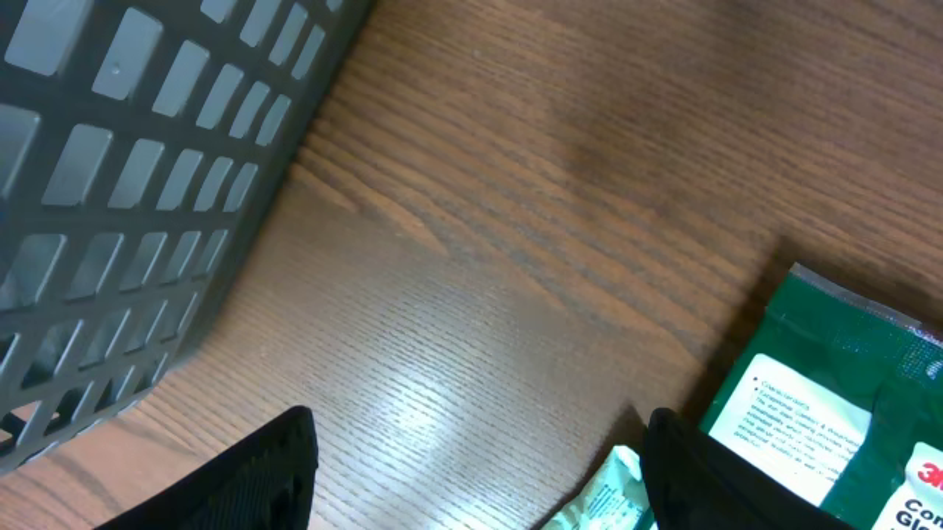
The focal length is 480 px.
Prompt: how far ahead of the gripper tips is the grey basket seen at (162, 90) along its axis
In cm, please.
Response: 9.4 cm.

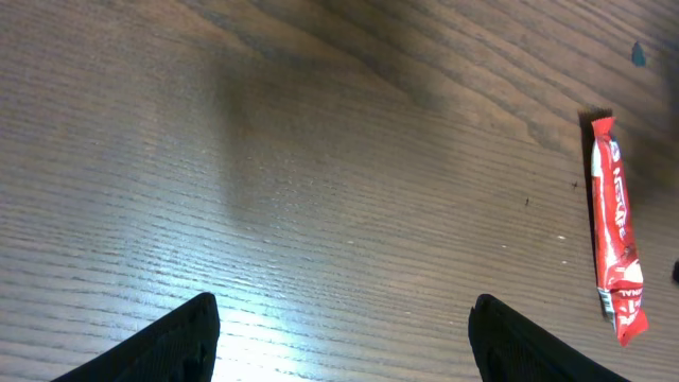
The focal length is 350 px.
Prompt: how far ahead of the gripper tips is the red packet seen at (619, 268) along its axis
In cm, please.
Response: 11.8 cm.

